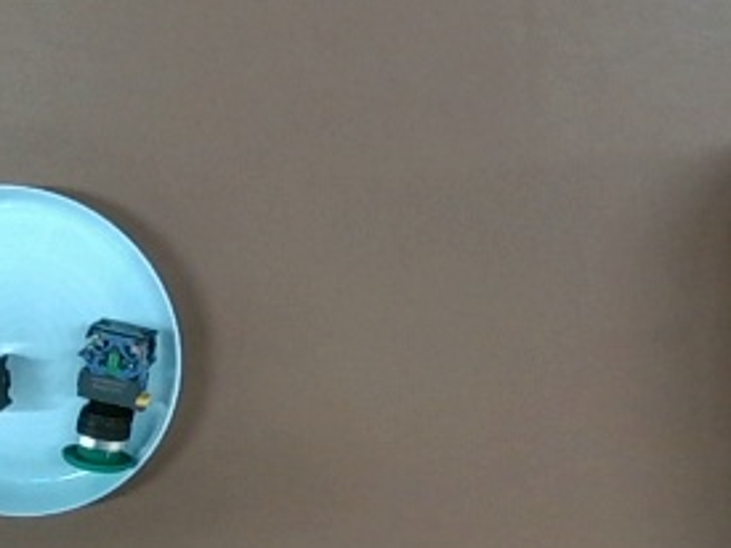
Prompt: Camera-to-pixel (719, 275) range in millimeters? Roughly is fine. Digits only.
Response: 561

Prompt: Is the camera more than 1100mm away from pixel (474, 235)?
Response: no

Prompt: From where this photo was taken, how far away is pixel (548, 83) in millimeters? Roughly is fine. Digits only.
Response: 549

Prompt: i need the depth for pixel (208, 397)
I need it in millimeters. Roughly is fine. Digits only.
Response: 581

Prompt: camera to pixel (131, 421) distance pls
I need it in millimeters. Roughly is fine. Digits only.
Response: 562

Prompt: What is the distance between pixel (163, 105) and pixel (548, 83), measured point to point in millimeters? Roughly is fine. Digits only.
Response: 207

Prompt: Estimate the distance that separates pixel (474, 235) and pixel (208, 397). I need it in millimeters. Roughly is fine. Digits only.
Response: 174

